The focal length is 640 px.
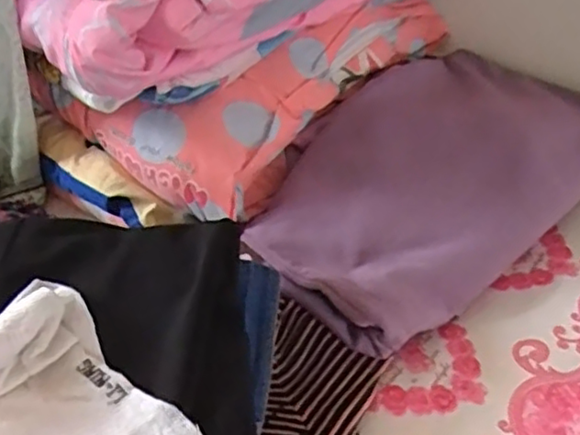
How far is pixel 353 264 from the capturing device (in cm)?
63.6

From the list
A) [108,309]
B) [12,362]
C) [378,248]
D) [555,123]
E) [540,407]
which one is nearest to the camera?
[12,362]

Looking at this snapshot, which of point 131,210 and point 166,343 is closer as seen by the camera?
point 166,343

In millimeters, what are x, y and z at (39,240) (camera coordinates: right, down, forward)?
(-207, 19, 530)

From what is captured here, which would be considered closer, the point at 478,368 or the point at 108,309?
the point at 108,309

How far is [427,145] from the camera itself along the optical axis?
0.690 m

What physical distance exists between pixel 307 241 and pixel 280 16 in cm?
23.9

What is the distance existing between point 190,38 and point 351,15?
0.843ft

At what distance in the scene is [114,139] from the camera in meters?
0.673

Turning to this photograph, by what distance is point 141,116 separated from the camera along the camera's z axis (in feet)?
2.164

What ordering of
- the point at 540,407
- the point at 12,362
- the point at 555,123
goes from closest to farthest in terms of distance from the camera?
the point at 12,362
the point at 540,407
the point at 555,123

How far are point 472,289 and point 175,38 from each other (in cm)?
37.5

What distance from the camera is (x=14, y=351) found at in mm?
452

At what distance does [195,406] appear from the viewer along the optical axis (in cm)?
45.5

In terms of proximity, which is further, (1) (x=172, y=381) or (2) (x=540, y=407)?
(2) (x=540, y=407)

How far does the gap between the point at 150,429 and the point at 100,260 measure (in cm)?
15.2

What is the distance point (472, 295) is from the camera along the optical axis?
64.0 cm

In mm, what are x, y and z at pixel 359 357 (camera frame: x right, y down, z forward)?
(63, 128, 589)

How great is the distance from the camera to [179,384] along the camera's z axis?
1.516ft

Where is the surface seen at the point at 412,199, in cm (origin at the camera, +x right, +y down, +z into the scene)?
(12.7, -1.9, 66.7)

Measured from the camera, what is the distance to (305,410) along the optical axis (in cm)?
55.1

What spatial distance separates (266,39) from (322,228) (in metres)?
0.213

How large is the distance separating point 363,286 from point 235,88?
10.60 inches
